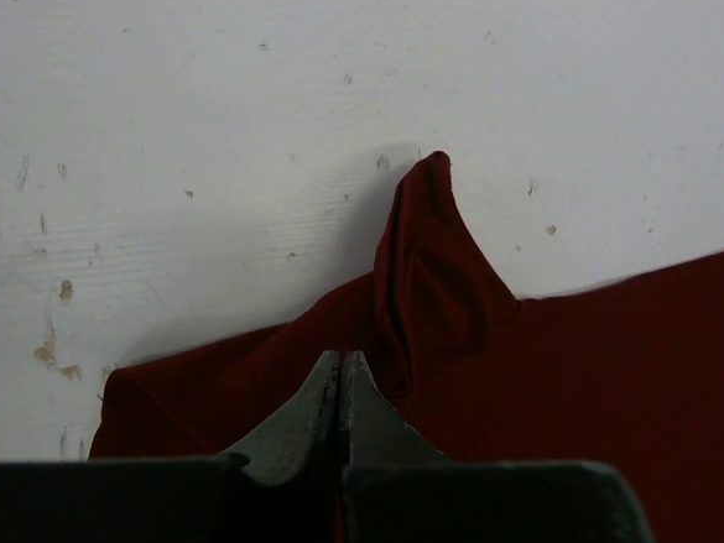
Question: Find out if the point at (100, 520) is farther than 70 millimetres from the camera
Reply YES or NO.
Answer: NO

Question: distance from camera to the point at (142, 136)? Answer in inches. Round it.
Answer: 9 inches or so.

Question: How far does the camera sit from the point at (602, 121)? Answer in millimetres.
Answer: Around 284 millimetres.

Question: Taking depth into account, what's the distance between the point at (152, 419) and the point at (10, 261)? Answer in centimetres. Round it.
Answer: Looks like 10 centimetres.

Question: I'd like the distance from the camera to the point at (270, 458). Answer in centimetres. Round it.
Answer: Estimated at 7 centimetres.

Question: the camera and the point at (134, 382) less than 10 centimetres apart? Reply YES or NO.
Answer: NO

